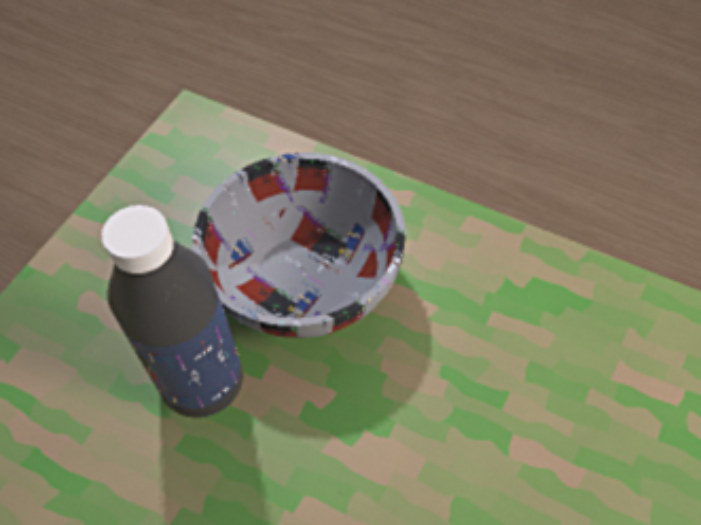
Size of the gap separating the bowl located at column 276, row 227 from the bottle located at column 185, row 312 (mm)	4 millimeters
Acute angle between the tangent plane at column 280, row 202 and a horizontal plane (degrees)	54°
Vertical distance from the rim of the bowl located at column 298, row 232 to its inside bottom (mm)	50 millimeters
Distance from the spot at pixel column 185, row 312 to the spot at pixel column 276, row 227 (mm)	168 millimeters
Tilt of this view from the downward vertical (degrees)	34°
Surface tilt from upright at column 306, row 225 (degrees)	52°
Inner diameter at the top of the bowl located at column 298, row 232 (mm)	125 millimeters
